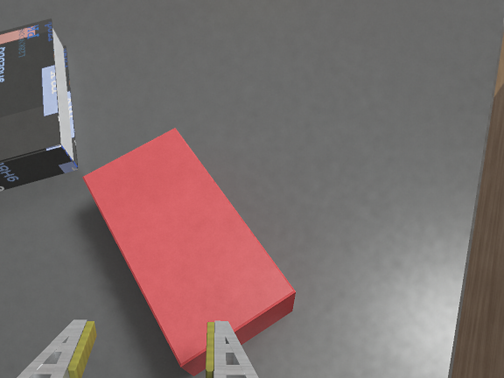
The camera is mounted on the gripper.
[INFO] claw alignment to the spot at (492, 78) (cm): 19.0 right, then 5.2 up
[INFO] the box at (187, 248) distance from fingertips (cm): 5.0
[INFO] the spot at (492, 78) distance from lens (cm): 24.4
